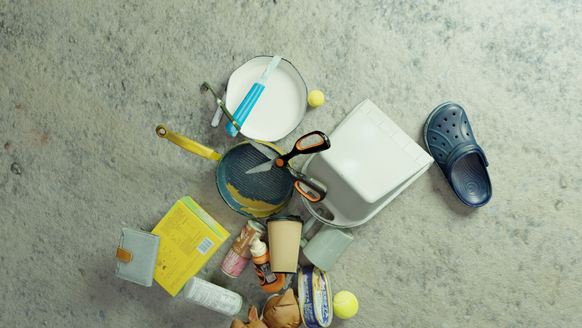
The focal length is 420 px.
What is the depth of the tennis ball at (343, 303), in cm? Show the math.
Edge pixels: (345, 290), (345, 319)
Real span across the view ≈ 7.0 cm
Apparent span = 319 − 290 = 29 px
Depth = focal length × real span ÷ apparent span = 420 × 7.0 ÷ 29 = 101.4 cm
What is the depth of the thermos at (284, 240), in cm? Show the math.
Edge pixels: (284, 215), (284, 273)
Real span across the view ≈ 13.8 cm
Apparent span = 273 − 215 = 58 px
Depth = focal length × real span ÷ apparent span = 420 × 13.8 ÷ 58 = 99.9 cm
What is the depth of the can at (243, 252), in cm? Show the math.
Edge pixels: (259, 222), (227, 275)
Real span across the view ≈ 15.6 cm
Apparent span = √((259 − 227)² + (275 − 222)²) = 62 px
Depth = focal length × real span ÷ apparent span = 420 × 15.6 ÷ 62 = 105.7 cm
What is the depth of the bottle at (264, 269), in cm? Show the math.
Edge pixels: (252, 240), (281, 288)
Real span across the view ≈ 13.9 cm
Apparent span = √((281 − 252)² + (288 − 240)²) = 56 px
Depth = focal length × real span ÷ apparent span = 420 × 13.9 ÷ 56 = 104.2 cm
